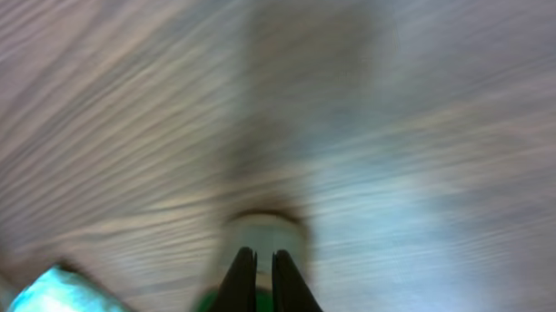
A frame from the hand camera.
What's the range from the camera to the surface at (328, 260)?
About 21.3 cm
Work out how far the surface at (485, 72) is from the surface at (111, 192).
About 23.7 cm
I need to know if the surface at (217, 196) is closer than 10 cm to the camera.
No
